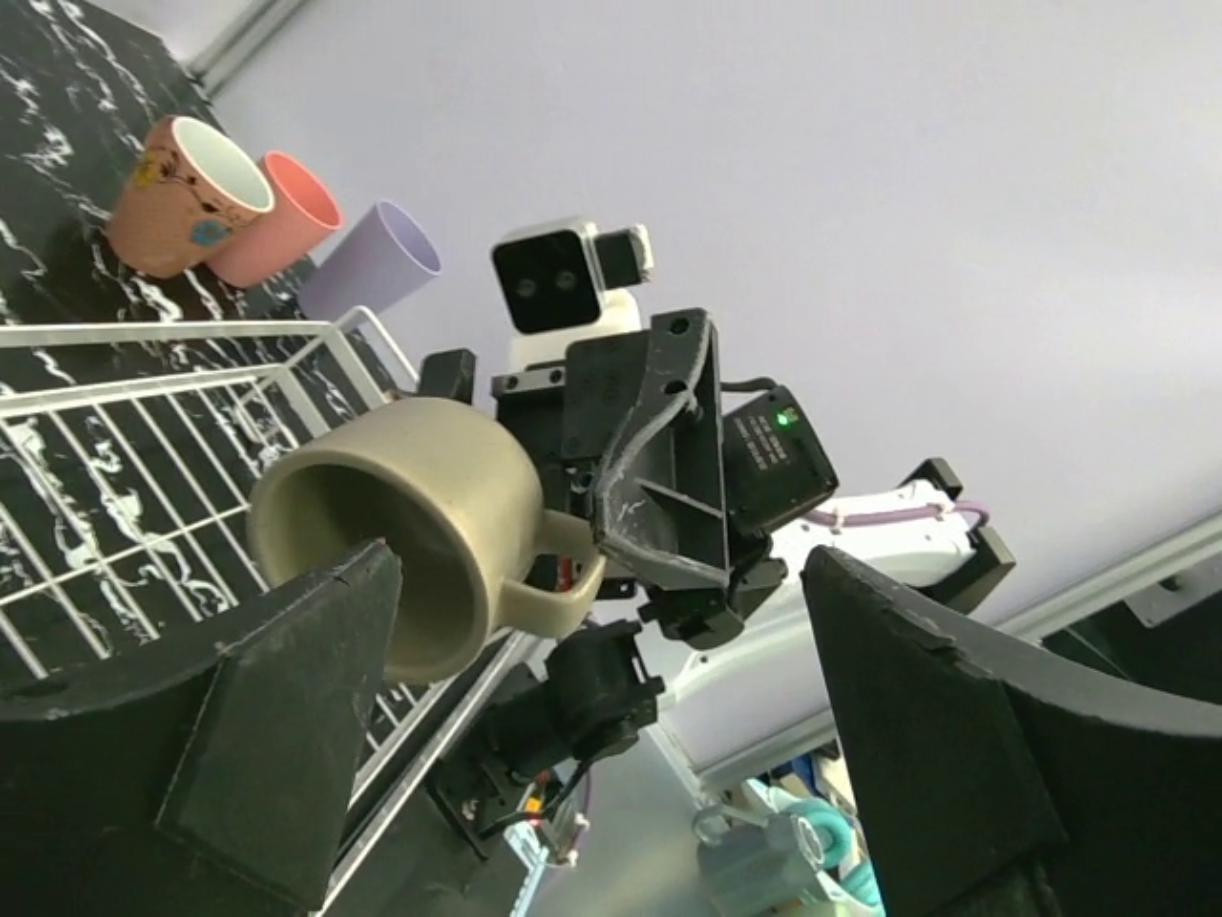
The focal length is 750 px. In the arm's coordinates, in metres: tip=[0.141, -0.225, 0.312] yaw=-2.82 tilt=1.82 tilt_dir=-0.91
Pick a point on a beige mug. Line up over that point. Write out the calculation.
Beige mug: pixel (426, 476)
Going straight down, the gripper lands: left of the picture
Offset right in the picture ≈ -0.030 m (measured in the arm's xy plane; from this camera angle, the point appears right of the landing spot)
Offset up in the picture ≈ 0.023 m
Picture right, in the arm's axes = (cos(yaw), sin(yaw)) = (cos(-2.82), sin(-2.82)) = (-0.949, -0.316)
Picture up, in the arm's axes = (-sin(yaw), cos(yaw)) = (0.316, -0.949)
Move = offset right × picture right + offset up × picture up = -0.030 × (-0.949, -0.316) + 0.023 × (0.316, -0.949) = (0.036, -0.012) m
New position = tip + move = (0.141, -0.225) + (0.036, -0.012) = (0.177, -0.237) m
Length of the move = √(0.036² + (-0.012)²) = 0.038 m
Lined up before the move (within 0.02 m)? 0.038 ≥ 0.02, so no
